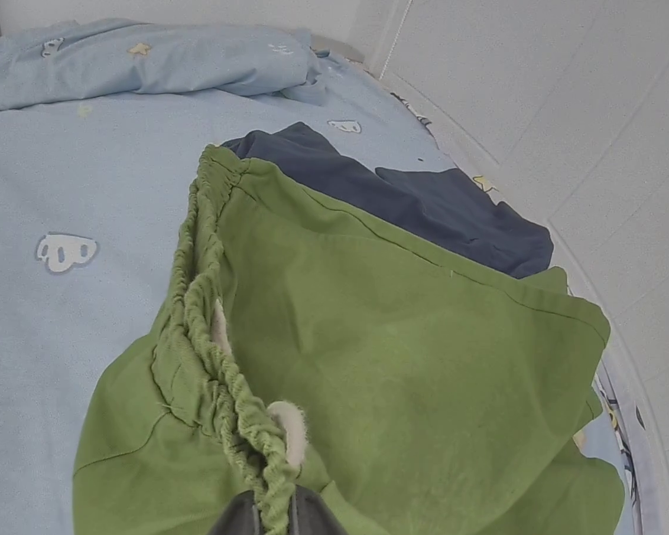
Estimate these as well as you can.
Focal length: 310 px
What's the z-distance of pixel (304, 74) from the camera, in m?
About 0.464 meters.
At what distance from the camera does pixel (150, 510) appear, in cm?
Close to 7.9 centimeters.
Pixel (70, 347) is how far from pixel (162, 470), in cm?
10.3 centimeters or so.
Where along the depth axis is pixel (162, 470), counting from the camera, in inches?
3.4 inches from the camera.
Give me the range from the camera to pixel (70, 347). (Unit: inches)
Depth: 5.1 inches.
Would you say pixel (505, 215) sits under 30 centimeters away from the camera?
Nope.
